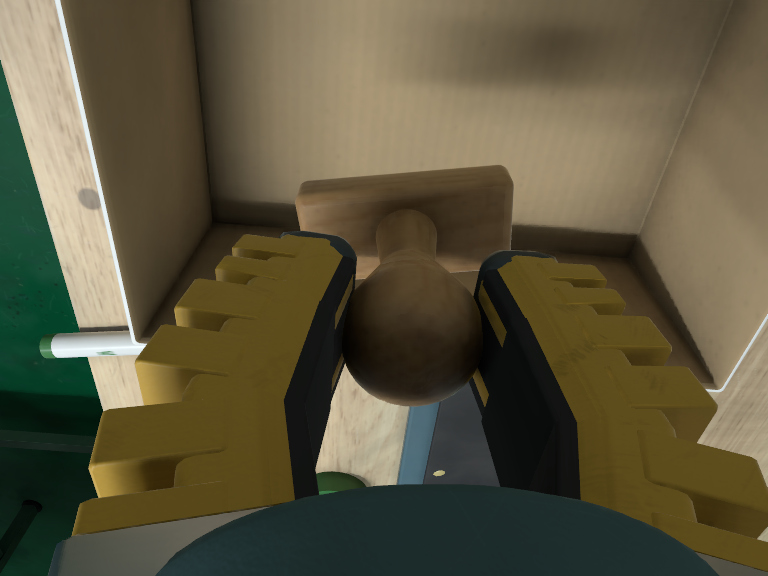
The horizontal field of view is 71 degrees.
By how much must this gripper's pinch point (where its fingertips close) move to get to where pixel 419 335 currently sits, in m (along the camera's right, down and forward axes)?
(0.001, 0.000, -0.014)

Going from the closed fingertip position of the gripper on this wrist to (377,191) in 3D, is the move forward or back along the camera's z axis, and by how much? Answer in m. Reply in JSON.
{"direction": "forward", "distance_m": 0.031}

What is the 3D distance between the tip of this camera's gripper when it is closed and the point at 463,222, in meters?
0.047

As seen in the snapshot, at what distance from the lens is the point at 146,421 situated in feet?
0.224

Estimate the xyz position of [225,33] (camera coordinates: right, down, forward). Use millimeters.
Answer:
(-78, -125, 262)

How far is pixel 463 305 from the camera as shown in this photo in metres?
0.109

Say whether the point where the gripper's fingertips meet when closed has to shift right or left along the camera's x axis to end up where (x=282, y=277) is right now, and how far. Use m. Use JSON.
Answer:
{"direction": "left", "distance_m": 0.025}

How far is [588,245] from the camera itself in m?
0.325

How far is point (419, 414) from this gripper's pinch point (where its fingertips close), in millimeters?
294

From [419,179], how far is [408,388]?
2.68 inches

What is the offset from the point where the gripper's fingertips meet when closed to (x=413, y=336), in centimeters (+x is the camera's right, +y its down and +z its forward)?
(-0.1, 0.1, -1.4)

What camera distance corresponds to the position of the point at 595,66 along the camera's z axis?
0.878 feet

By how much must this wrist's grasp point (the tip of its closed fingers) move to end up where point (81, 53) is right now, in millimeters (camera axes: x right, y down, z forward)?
(-101, -82, 50)

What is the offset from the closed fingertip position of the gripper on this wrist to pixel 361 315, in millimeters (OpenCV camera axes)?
(-11, -3, -9)

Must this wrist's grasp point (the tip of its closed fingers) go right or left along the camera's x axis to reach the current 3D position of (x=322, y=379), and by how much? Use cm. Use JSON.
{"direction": "left", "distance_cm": 1.7}

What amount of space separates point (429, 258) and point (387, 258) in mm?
11

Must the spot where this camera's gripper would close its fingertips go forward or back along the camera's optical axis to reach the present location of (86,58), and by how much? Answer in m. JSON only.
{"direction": "forward", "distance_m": 0.053}

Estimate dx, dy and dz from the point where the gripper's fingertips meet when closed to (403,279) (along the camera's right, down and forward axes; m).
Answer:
(-0.002, -0.011, -0.008)

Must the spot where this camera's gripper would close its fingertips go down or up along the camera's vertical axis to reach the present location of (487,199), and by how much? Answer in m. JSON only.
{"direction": "up", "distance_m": 0.034}
